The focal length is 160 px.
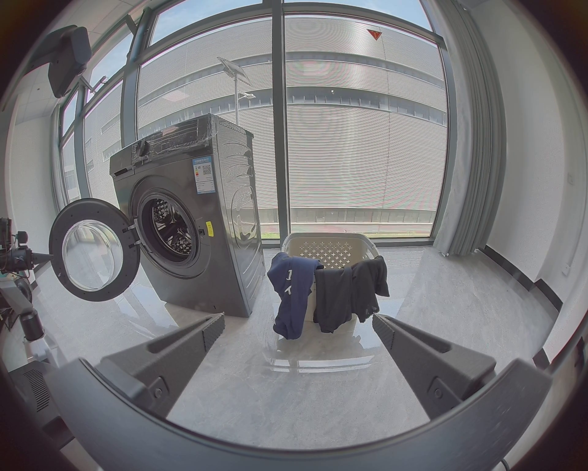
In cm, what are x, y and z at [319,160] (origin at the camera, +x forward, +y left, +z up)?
(111.8, -18.6, 56.2)

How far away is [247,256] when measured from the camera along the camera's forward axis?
704 millimetres

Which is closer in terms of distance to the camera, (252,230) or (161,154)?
(161,154)

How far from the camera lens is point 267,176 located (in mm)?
1152

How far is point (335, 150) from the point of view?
1081 millimetres

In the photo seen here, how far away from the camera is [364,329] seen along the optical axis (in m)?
0.630

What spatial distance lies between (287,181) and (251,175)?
422 mm

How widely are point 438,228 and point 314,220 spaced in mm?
1235

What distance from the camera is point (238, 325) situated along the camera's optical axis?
2.209ft

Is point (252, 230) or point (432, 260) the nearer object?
point (252, 230)

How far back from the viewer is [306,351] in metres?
0.559

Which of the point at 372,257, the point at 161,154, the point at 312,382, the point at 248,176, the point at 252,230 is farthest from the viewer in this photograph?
the point at 252,230

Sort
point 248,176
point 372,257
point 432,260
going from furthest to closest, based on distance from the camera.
point 432,260 → point 248,176 → point 372,257

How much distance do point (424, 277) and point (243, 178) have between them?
1.265m

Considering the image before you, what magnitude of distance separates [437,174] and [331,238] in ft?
4.238

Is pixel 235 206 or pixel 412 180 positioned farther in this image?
pixel 412 180

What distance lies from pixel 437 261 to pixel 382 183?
0.799m

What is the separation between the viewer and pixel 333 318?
1.812 feet

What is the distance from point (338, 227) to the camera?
4.426 ft

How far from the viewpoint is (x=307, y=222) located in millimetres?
1337

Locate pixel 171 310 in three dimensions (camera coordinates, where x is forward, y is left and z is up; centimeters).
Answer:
(71.4, 69.2, -42.5)

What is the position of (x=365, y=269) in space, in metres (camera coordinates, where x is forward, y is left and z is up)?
(0.513, -0.245, -0.116)

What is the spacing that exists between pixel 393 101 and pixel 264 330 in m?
1.732
